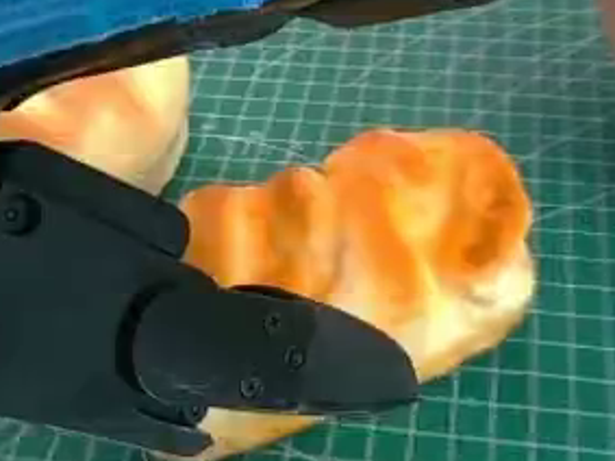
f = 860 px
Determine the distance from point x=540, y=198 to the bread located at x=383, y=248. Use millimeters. 79 mm
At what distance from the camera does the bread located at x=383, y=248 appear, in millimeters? 195 mm
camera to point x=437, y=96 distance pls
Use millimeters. 285 mm
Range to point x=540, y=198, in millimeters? 253 mm
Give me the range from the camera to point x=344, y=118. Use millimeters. 281 mm
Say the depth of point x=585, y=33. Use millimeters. 302 mm
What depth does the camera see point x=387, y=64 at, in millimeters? 298 mm
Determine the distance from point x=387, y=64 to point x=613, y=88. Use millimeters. 77 mm
